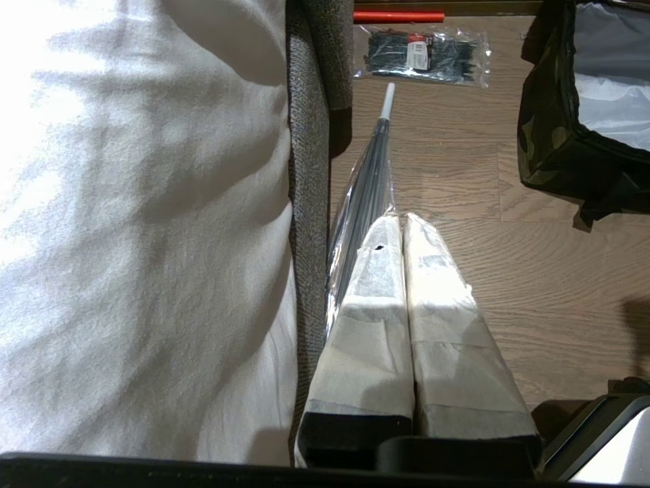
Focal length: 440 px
Compare the depth of the spot at pixel column 298, row 131 and the spot at pixel column 633, row 344; which is closer to the camera? The spot at pixel column 298, row 131
What's the distance from my viewpoint to the spot at pixel column 435, row 28? In millimeters, please. 731 mm
For this image, determine the depth of the spot at pixel column 17, row 373. In millimeters, please. 121 mm
